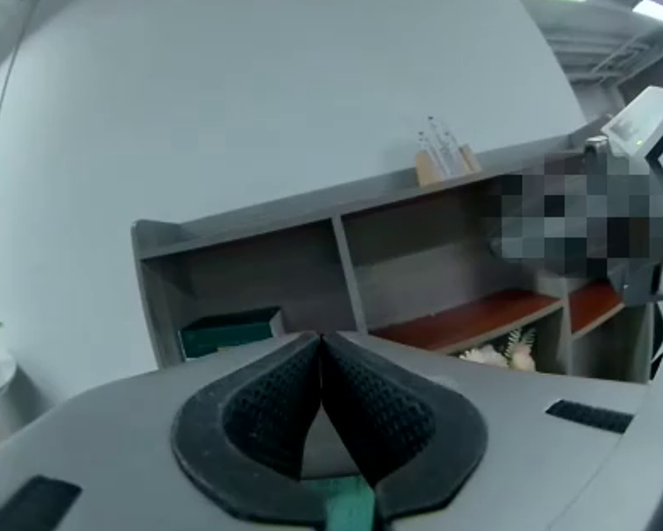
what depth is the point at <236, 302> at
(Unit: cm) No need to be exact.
Approximately 47 centimetres.
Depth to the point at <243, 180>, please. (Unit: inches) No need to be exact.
Approximately 17 inches.
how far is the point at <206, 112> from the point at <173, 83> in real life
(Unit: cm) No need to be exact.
Approximately 14 centimetres.
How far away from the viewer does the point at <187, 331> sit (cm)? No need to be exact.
Approximately 39 centimetres.
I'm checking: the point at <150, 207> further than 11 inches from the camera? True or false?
True.
